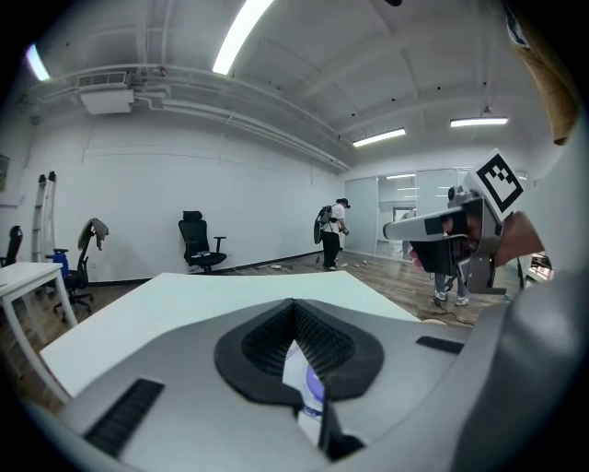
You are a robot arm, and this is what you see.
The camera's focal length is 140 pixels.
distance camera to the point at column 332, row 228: 260 centimeters.
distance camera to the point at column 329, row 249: 270 centimeters.
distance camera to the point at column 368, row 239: 377 centimeters.
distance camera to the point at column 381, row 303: 36 centimeters.
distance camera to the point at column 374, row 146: 335 centimeters.
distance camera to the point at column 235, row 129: 220 centimeters.
